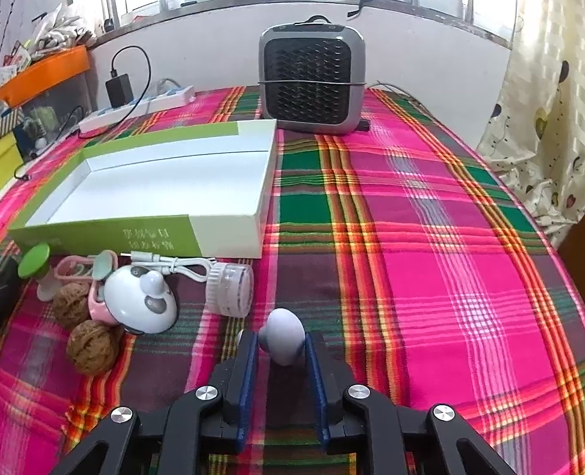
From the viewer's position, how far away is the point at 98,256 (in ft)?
0.475

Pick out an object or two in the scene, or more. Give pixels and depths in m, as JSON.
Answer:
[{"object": "box", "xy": [107, 234], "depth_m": 0.155}, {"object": "pale egg", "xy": [281, 334], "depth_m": 0.112}]

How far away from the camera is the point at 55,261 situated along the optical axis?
17.1 centimetres

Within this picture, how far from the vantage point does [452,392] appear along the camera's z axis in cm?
10.5

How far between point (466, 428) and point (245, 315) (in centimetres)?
11.3

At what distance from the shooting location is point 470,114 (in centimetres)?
54.2

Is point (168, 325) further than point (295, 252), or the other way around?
point (295, 252)

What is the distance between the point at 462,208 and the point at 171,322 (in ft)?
0.778

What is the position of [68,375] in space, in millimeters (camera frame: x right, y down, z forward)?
(-127, 75, 107)

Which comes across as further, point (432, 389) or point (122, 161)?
point (122, 161)

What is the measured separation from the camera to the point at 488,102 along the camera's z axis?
19.94 inches

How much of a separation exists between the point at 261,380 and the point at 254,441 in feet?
0.096

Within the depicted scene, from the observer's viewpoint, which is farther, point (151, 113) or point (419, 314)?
point (151, 113)

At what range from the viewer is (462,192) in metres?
0.231

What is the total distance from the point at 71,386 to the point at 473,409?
0.698 feet

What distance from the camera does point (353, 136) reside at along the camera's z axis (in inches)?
12.16

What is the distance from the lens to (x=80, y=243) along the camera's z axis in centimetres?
16.1

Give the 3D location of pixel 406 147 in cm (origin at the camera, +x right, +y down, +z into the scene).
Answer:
(13.2, -10.7, 29.6)
